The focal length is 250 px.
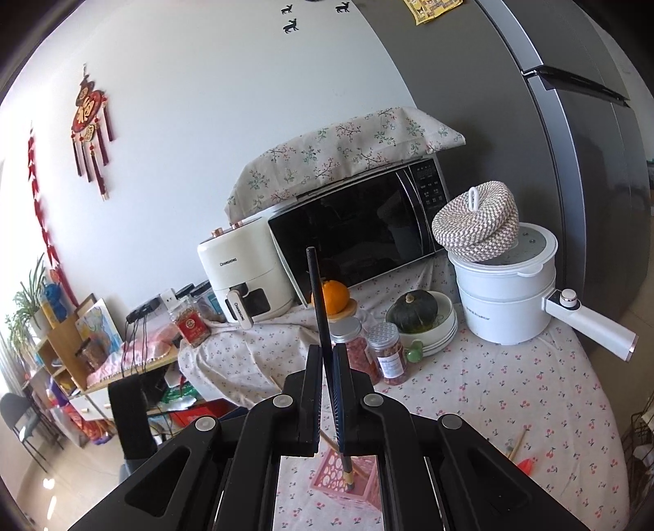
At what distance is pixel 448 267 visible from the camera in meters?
0.685

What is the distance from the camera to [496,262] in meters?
0.360

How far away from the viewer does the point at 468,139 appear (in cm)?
56.2

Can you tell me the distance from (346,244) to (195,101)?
842 millimetres

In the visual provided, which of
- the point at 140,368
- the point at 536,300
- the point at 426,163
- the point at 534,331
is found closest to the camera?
the point at 536,300

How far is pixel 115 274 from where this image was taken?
899 millimetres

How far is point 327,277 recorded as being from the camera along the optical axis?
63.6cm

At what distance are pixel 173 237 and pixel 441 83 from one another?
1.111 metres

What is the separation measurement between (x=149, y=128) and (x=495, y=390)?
54.21 inches

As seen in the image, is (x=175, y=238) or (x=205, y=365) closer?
(x=205, y=365)

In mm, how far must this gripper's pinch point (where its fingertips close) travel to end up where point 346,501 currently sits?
271

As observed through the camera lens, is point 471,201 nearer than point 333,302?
Yes

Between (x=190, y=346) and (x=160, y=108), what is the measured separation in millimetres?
969

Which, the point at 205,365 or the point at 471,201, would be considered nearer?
the point at 471,201

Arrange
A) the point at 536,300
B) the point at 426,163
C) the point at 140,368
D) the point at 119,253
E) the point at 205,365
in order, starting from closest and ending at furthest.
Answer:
the point at 536,300, the point at 426,163, the point at 205,365, the point at 140,368, the point at 119,253

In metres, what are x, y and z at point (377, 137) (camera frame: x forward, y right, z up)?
(0.496, 0.112, 0.344)

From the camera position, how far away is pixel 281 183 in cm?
51.2

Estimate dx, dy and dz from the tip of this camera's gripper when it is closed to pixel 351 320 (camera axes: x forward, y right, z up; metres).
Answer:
(0.329, 0.041, -0.024)

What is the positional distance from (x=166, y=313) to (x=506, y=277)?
1.215 meters

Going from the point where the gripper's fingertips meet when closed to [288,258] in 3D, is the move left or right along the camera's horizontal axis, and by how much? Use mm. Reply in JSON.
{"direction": "left", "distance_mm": 99}

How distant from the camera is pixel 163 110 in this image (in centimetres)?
66.7

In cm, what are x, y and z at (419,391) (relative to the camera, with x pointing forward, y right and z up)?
(41.8, 16.8, -19.4)

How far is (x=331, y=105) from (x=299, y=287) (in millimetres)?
672

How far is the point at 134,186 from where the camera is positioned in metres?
0.770

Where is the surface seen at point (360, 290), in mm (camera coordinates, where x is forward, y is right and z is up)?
(681, 86, -9)

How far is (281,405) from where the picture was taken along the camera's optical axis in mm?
74

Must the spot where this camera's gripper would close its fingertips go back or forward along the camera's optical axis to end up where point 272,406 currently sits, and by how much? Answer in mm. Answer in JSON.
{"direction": "back", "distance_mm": 56}
